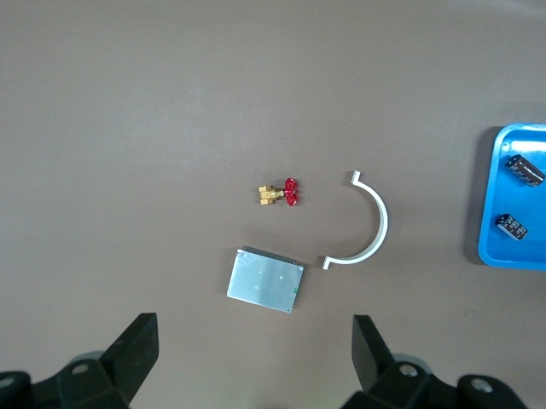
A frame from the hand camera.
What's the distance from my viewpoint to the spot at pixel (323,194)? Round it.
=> 64 cm
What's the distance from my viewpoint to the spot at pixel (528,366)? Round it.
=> 67 cm
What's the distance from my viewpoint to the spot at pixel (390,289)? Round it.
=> 66 cm
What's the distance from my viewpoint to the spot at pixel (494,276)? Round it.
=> 65 cm
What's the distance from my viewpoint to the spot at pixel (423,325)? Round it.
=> 67 cm
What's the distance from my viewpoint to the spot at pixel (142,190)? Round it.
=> 66 cm
